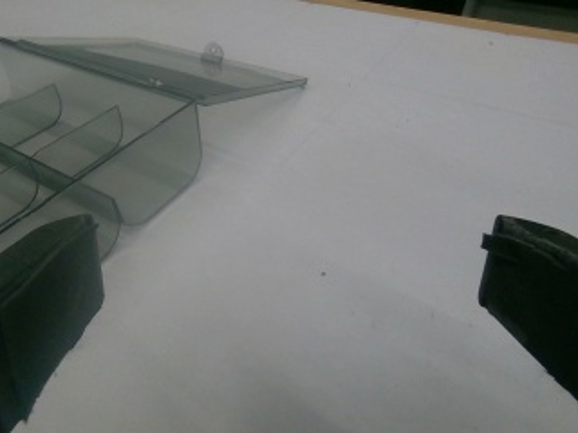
**I want to know how far the spot at pixel (414, 249) is from the camera.**
about 0.183 metres

**Give me the depth of the spot at pixel (282, 258).**
about 0.175 metres

**Less than 0.6 metres from the camera: is that where the spot at pixel (410, 123) is?**
yes

**Estimate the true distance between the spot at pixel (282, 258) and the spot at pixel (414, 249).**
about 0.060 metres

**I'm trying to figure out if the spot at pixel (246, 224) or the spot at pixel (226, 91) is closer to the camera. Which?**
the spot at pixel (246, 224)

